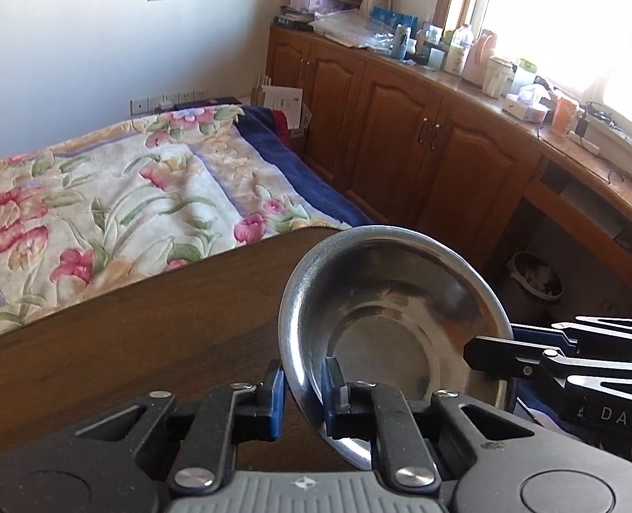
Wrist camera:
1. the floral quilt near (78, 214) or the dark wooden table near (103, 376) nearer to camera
dark wooden table
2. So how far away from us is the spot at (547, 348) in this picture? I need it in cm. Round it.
15
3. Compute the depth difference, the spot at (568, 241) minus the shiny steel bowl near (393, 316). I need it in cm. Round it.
95
